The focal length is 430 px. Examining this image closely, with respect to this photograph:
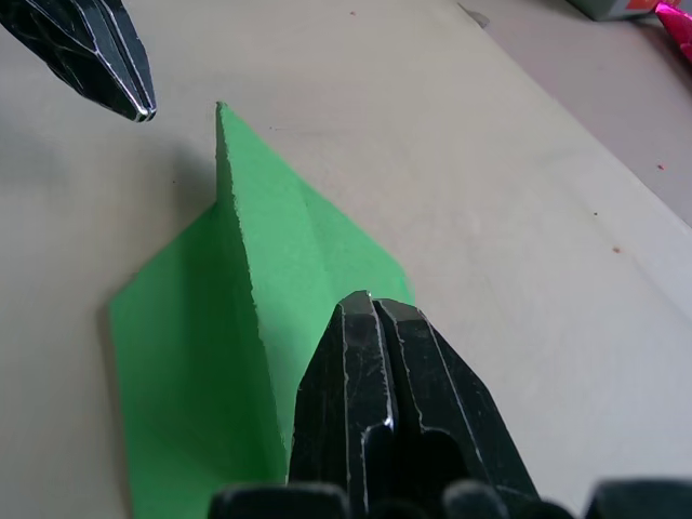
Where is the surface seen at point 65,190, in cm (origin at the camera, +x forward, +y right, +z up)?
(16.2, -10.9, 2.5)

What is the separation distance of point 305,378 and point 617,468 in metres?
0.13

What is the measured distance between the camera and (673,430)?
146 millimetres

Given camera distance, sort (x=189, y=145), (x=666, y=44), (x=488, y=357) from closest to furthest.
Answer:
(x=488, y=357) → (x=189, y=145) → (x=666, y=44)

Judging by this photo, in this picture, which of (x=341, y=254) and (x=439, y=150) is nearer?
(x=341, y=254)

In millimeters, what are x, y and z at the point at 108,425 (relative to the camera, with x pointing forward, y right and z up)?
(122, -69, -49)

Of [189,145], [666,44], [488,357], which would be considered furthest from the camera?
[666,44]

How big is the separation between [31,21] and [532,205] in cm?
20.6

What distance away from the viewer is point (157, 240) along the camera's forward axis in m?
0.16

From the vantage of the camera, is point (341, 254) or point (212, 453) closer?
point (212, 453)

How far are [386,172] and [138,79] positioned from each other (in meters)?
0.11

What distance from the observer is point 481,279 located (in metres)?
0.17

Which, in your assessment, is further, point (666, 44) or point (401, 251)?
point (666, 44)

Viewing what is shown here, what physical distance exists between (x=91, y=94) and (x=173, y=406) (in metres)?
0.10

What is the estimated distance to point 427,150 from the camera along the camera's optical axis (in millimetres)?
215

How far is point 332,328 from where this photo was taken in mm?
76

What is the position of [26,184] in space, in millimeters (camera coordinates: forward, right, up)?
(160, -122, 27)

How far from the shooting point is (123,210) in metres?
0.16

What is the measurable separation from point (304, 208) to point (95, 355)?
0.09 meters

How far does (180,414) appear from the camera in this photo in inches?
4.99

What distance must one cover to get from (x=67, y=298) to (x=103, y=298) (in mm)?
11

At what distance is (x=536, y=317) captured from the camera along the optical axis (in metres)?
0.17

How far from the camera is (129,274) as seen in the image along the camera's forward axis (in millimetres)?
150
